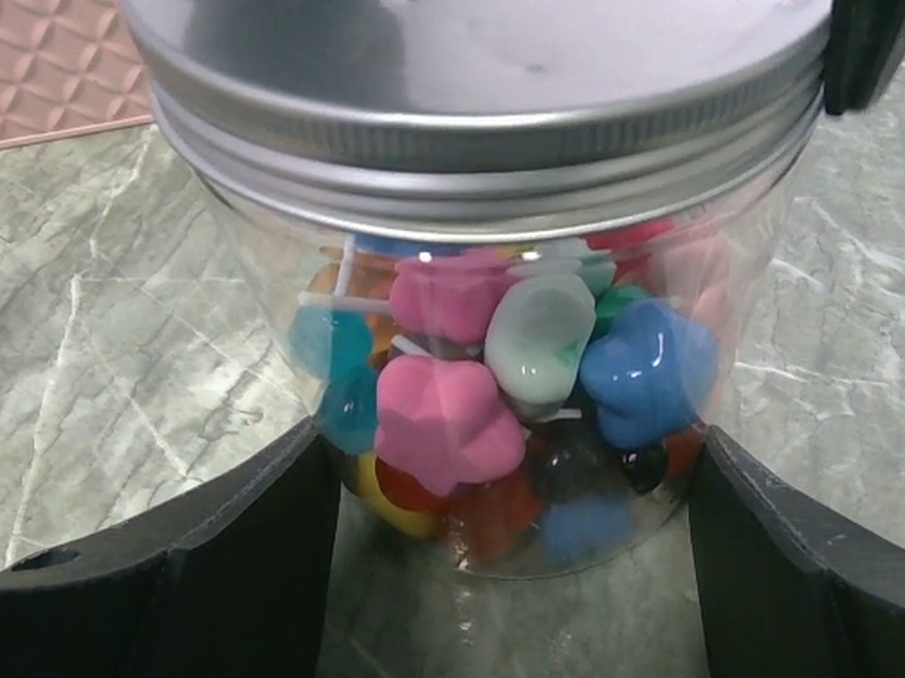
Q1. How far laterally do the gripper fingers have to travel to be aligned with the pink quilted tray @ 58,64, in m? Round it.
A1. 0.14m to the left

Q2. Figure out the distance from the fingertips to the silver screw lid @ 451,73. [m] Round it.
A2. roughly 0.10m

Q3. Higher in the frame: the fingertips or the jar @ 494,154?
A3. the jar @ 494,154

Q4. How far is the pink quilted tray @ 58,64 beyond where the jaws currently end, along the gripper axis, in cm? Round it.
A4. roughly 12cm

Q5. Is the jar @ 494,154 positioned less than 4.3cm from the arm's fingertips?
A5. no

